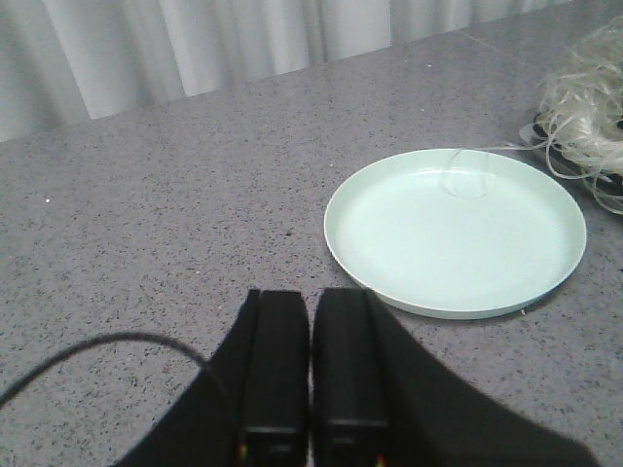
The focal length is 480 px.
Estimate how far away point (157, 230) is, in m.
0.421
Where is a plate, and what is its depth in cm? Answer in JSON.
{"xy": [463, 233], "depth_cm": 36.4}
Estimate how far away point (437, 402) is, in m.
0.070
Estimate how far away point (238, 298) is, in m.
0.345
